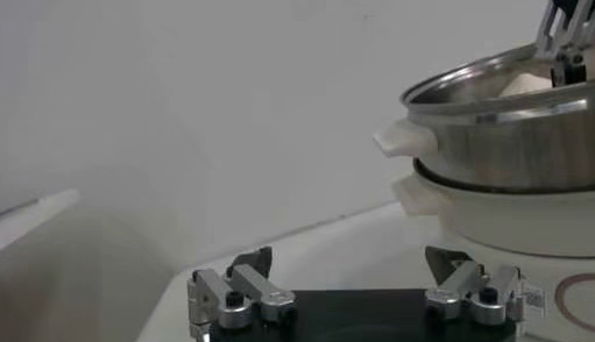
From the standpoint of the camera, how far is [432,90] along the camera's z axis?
0.426 m

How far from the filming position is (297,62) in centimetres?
62.2

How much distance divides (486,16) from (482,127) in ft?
1.480

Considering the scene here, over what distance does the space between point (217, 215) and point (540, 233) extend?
0.537 metres

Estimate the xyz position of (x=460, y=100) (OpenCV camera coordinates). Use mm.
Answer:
(195, -84, 441)

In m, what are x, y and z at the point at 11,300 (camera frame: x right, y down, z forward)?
(-0.505, 0.229, 0.720)

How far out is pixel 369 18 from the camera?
0.605 metres

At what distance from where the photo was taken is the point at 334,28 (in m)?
0.609

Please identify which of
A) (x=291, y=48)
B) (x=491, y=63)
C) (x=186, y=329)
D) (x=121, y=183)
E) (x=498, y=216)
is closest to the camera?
(x=498, y=216)

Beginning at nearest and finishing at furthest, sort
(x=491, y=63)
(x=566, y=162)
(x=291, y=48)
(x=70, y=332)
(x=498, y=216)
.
(x=566, y=162) < (x=498, y=216) < (x=491, y=63) < (x=291, y=48) < (x=70, y=332)

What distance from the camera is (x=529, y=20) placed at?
0.603 meters

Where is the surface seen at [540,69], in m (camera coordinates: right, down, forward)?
(0.287, -0.120, 0.424)

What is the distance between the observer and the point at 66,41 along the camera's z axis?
606mm

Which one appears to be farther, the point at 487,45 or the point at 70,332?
the point at 70,332

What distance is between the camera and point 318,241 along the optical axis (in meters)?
0.645

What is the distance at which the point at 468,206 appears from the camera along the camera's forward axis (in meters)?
0.293

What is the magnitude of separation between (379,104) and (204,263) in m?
0.423

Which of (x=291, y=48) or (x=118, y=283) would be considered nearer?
(x=291, y=48)

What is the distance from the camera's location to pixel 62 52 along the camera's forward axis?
0.611m

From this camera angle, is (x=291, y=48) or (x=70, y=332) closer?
(x=291, y=48)

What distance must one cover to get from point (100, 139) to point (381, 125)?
466 mm

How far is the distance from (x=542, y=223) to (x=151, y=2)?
0.597 m

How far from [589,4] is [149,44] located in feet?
1.877
